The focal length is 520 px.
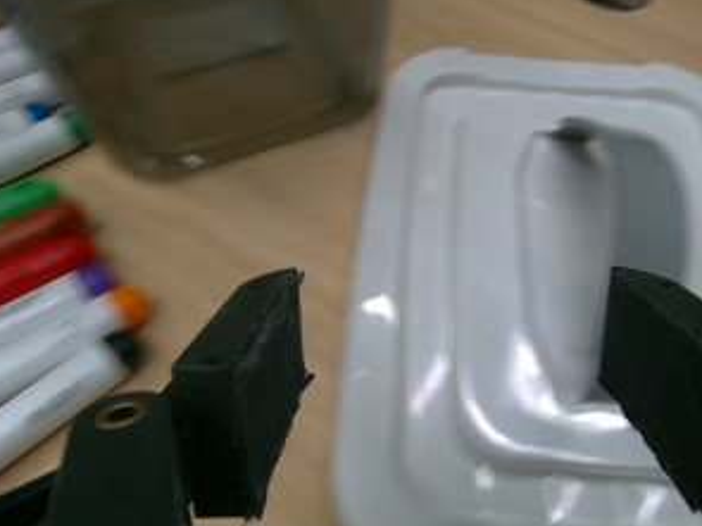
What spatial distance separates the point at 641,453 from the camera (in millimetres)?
145

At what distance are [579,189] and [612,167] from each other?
2.04 inches

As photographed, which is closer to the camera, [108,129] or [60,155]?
[108,129]

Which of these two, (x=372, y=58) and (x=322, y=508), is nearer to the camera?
(x=322, y=508)

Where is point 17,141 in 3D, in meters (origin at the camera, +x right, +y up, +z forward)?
(-0.136, 0.050, 0.229)

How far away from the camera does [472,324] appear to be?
6.81 inches

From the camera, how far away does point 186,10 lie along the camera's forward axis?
0.17m

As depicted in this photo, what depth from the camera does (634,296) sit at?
3.34 inches

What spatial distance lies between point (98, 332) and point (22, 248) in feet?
0.16

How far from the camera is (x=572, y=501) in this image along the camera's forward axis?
0.472 feet

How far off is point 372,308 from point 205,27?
0.353ft

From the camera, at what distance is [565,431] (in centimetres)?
15.1

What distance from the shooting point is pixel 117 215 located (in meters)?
0.22

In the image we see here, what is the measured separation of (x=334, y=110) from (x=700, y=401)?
0.19 metres

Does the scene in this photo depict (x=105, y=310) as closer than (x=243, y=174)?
Yes

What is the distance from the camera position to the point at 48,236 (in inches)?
7.89

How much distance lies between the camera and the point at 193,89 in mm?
194

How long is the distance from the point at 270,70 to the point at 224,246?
0.07 meters

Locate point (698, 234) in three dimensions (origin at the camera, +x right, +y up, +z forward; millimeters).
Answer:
(142, 12, 196)

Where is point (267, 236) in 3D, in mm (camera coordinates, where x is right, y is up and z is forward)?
(-32, 10, 211)

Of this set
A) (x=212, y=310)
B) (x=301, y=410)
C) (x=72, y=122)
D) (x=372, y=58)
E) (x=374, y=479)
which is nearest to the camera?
(x=374, y=479)

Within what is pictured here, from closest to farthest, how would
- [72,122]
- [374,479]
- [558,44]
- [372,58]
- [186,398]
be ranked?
1. [186,398]
2. [374,479]
3. [372,58]
4. [72,122]
5. [558,44]

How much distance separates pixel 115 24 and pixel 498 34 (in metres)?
0.20
